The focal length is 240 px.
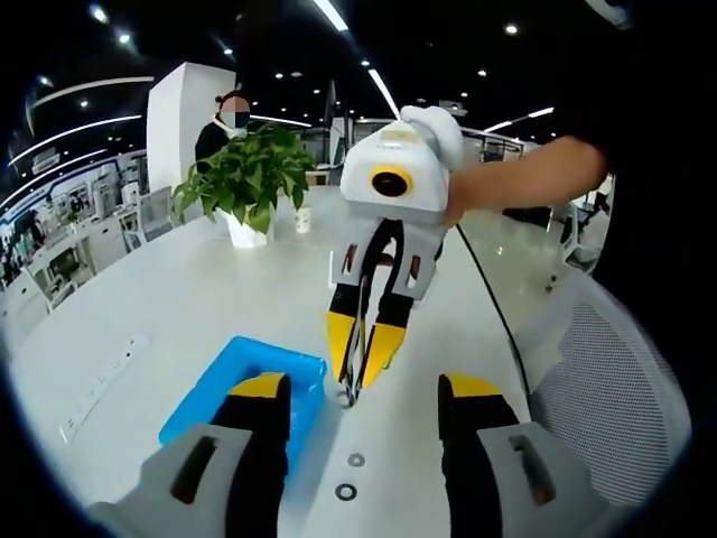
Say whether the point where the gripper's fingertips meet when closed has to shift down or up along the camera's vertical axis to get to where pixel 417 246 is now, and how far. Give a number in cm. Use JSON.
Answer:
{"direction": "up", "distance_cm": 7.6}

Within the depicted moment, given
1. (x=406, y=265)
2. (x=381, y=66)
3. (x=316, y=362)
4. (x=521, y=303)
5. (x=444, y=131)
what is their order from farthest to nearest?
1. (x=381, y=66)
2. (x=521, y=303)
3. (x=316, y=362)
4. (x=406, y=265)
5. (x=444, y=131)

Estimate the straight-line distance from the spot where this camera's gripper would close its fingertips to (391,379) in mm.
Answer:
172

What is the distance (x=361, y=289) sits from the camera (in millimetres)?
170

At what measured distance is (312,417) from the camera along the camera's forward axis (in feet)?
0.661

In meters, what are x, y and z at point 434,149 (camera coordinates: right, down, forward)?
(0.048, -0.081, 0.140)

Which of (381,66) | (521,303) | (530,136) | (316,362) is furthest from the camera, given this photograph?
(530,136)

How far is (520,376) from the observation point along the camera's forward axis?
0.828 ft

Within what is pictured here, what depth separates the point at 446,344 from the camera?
319mm

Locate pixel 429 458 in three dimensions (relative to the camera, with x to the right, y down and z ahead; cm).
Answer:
(6.5, 18.6, 17.1)

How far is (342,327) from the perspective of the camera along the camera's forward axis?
158mm

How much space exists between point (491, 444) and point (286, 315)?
0.362 meters

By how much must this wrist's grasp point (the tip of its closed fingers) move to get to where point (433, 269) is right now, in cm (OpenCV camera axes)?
(4.7, -5.9, 5.0)

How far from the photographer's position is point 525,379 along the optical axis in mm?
262

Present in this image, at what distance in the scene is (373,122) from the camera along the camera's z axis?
5198 mm

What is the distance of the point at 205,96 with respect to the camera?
1.954 metres

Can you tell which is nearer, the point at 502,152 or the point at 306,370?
the point at 306,370

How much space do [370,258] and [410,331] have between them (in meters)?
0.202

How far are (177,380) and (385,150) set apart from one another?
355mm

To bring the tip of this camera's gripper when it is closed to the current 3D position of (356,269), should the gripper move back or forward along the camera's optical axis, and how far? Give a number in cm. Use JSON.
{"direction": "forward", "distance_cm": 5.8}

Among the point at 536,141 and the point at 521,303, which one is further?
the point at 536,141

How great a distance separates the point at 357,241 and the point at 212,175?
49.7cm

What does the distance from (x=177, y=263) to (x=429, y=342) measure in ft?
2.172

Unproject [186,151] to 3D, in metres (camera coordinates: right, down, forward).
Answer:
(-2.170, -1.449, 2.034)

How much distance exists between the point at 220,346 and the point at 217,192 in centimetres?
36.3

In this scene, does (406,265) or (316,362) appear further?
(316,362)

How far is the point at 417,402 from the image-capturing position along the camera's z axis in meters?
0.235
